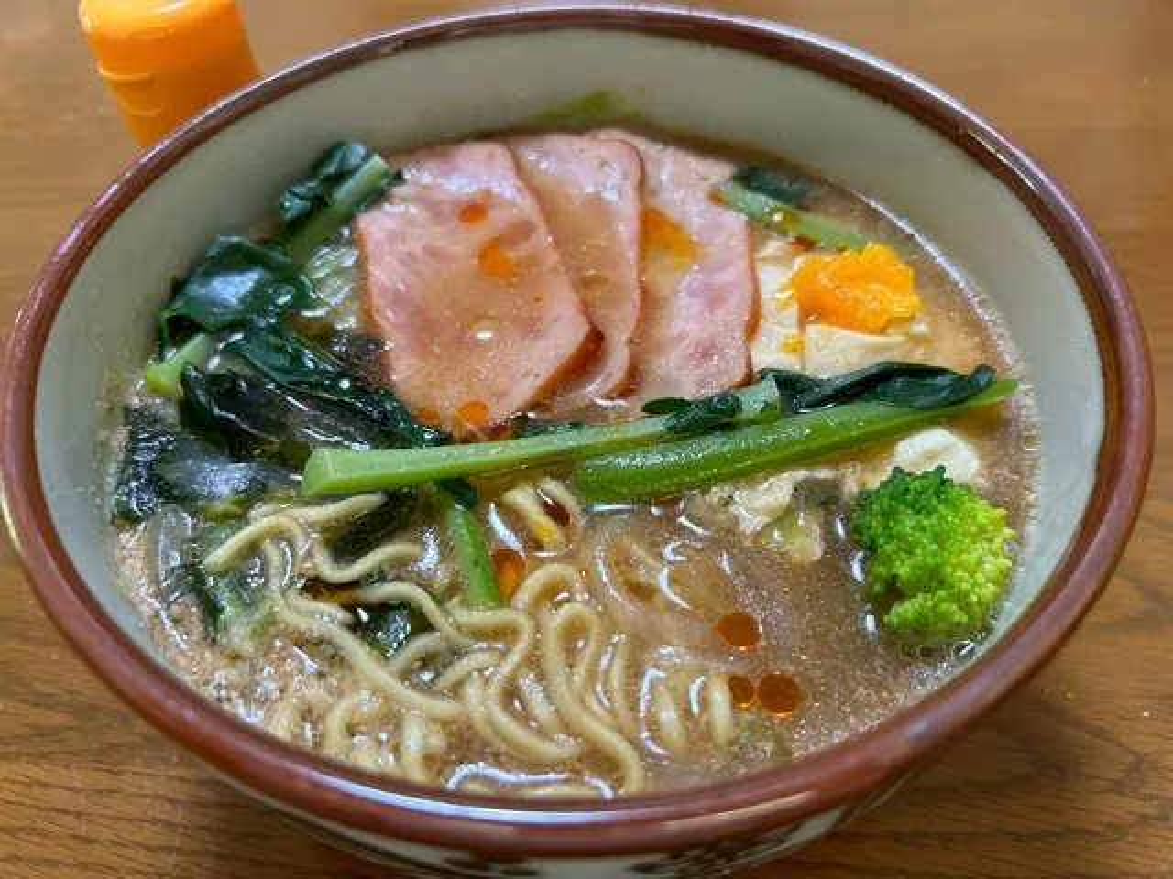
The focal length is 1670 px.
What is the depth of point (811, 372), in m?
0.294
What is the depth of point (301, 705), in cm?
25.7
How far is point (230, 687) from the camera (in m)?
0.259
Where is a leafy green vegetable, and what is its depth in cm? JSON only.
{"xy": [501, 451], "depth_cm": 27.7}
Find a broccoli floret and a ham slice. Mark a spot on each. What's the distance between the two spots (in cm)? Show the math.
Broccoli floret: pixel (933, 553), depth ≈ 25.8 cm
Ham slice: pixel (470, 286), depth ≈ 30.9 cm
Gap across the image ≈ 8.8 cm
Depth gap = 30.9 - 25.8 = 5.1 cm
Straight-line distance = √(gap across the image² + depth gap²) = √(8.8² + 5.1²) = 10.2 cm
